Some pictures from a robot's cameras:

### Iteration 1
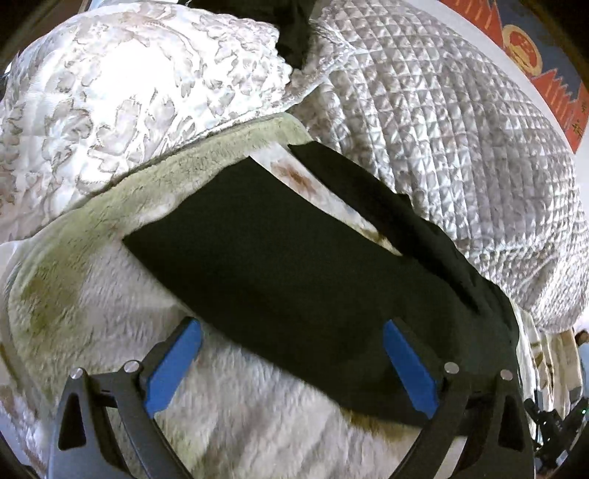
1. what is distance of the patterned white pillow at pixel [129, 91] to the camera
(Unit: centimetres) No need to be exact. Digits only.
10
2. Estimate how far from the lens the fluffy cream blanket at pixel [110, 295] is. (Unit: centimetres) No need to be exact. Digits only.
9
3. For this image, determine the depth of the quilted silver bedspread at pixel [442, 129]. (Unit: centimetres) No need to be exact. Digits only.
33
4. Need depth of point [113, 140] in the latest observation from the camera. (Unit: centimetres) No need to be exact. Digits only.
11

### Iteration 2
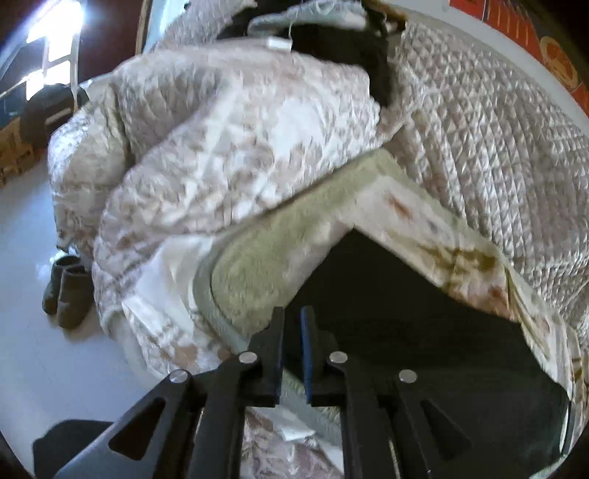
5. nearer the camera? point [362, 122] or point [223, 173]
point [223, 173]
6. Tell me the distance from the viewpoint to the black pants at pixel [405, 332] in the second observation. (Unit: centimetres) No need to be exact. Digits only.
16
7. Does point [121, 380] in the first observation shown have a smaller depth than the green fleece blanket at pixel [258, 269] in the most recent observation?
yes
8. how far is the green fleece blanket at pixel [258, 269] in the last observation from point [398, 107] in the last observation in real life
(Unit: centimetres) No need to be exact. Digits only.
46
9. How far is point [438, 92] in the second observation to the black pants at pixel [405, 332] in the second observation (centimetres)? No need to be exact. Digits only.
51
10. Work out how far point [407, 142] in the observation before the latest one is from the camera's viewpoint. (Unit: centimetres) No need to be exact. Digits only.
35
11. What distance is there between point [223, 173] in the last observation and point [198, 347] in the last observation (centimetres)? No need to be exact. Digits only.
16
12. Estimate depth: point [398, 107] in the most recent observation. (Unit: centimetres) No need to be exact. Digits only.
38
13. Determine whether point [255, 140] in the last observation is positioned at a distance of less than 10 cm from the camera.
no
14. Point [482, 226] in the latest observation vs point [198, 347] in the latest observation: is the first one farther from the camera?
yes
